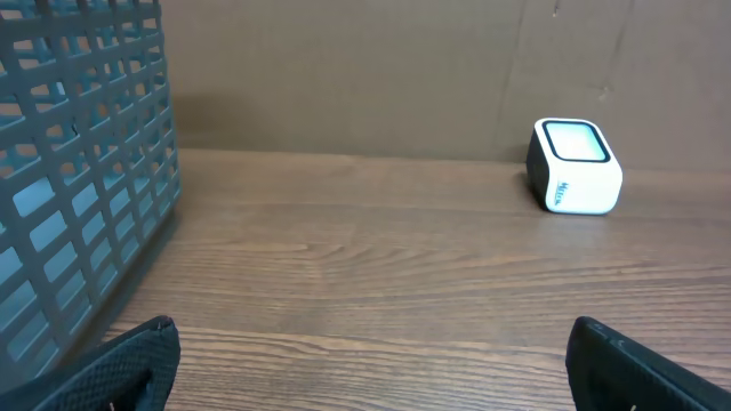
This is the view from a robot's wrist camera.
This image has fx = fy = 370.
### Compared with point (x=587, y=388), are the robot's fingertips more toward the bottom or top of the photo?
top

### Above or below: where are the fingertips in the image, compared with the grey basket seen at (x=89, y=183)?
below

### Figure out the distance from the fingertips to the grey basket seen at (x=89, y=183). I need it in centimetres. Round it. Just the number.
25

